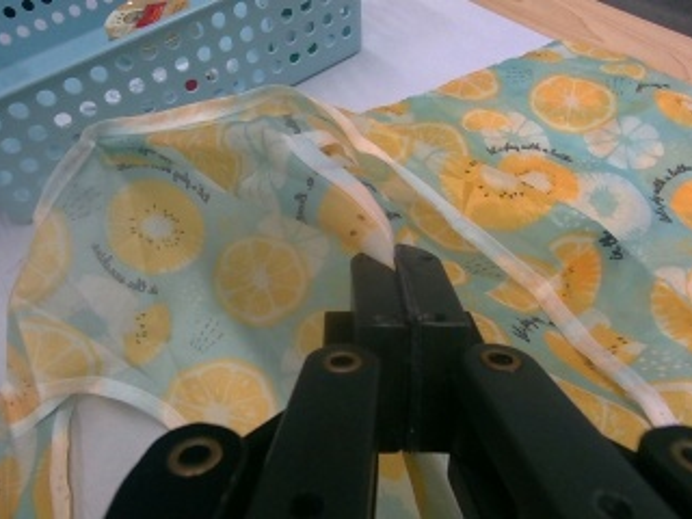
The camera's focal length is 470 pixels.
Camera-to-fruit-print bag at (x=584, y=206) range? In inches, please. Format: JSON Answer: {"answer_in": 10.0}
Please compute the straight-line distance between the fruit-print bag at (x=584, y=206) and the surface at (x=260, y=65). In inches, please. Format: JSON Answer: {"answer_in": 8.7}
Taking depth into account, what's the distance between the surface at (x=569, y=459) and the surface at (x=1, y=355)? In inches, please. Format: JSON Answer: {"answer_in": 11.1}
